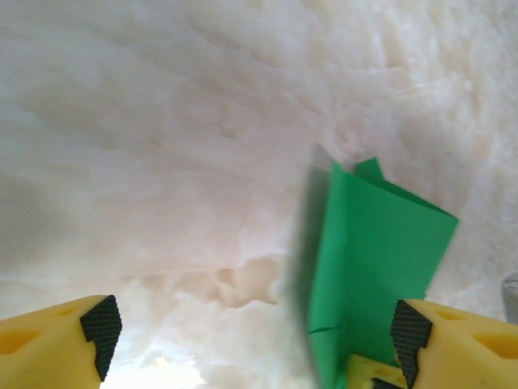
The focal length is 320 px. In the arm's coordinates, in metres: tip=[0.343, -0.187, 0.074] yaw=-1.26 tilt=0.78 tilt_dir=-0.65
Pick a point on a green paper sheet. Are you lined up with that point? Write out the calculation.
Green paper sheet: pixel (385, 238)
Spot straight below the gripper: (170, 270)
Offset right in the image: about 0.125 m
Offset up in the image: about 0.005 m
Image right, in the arm's axes = (cos(yaw), sin(yaw)) = (cos(-1.26), sin(-1.26)) = (0.306, -0.952)
Image up, in the arm's axes = (-sin(yaw), cos(yaw)) = (0.952, 0.306)
Move = offset right * image right + offset up * image up = 0.125 * (0.306, -0.952) + 0.005 * (0.952, 0.306) = (0.043, -0.117) m
Goal = tip + move = (0.343, -0.187) + (0.043, -0.117) = (0.386, -0.304) m
Distance to move = sqrt(0.043^2 + (-0.117)^2) = 0.125 m
Lined up (within 0.02 m)? 0.125 >= 0.02, so no
